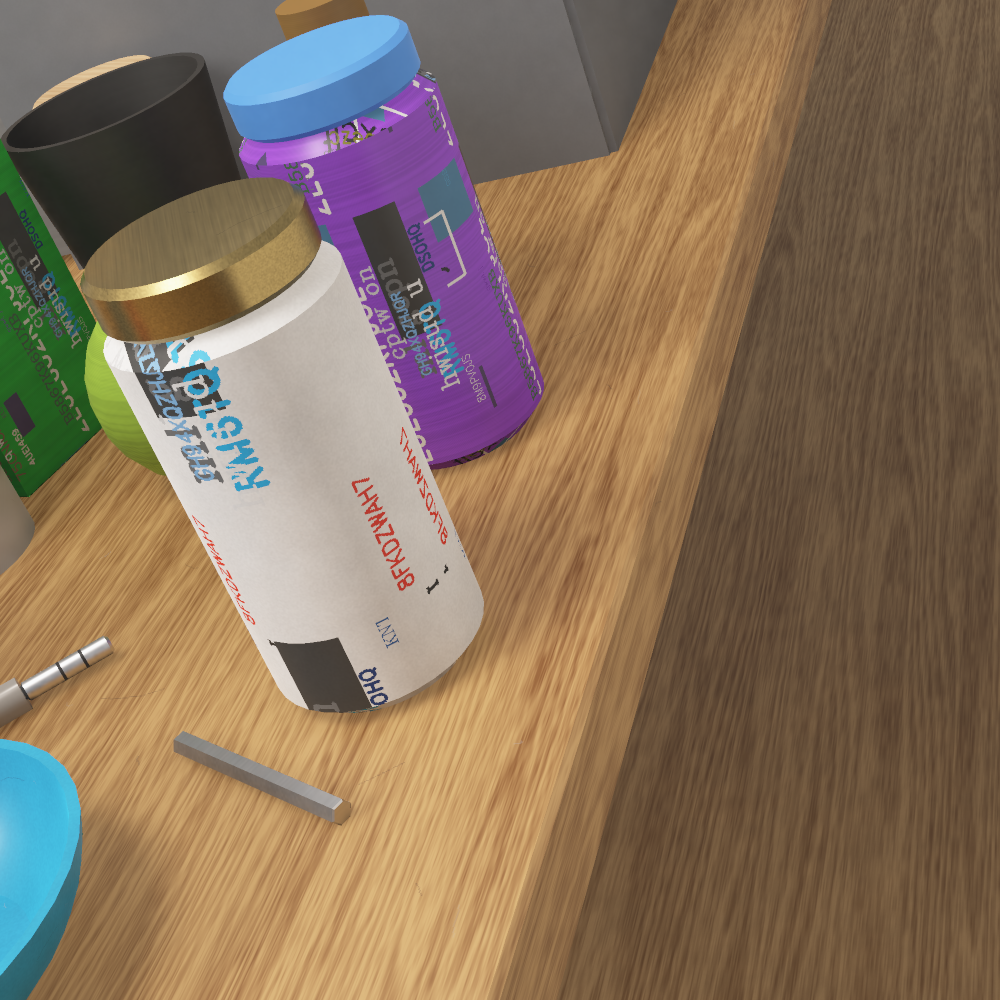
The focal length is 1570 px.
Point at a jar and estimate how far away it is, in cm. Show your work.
Pixel: (396, 223)
Opposite edges: (301, 35), (486, 453)
Size in pixels = √((486 − 301)² + (453 − 35)²) = 457 px
Physical size ≈ 14.4 cm
Distance from the camera = focal length × physical size / size in pixels = 1570 × 14.4 / 457 = 49.5 cm
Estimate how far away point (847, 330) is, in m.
2.00
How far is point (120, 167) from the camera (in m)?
0.59
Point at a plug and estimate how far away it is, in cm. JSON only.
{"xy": [49, 679], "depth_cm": 48.0}
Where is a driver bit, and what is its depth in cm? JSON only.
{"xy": [263, 778], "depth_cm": 40.8}
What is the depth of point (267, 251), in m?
0.36
